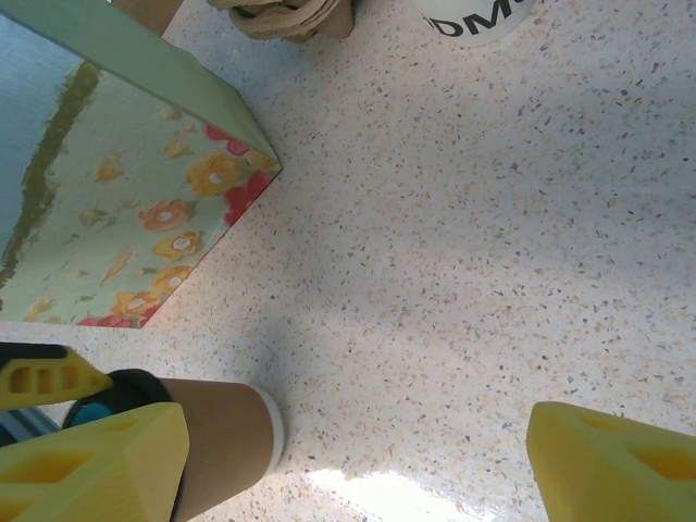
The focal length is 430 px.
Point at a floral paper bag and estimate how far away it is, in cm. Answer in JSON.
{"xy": [126, 176], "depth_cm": 26.3}
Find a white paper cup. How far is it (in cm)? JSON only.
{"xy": [470, 22], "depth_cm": 22.7}
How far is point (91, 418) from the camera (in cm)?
20.5
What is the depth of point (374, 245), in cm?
26.8
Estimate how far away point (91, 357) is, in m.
0.432
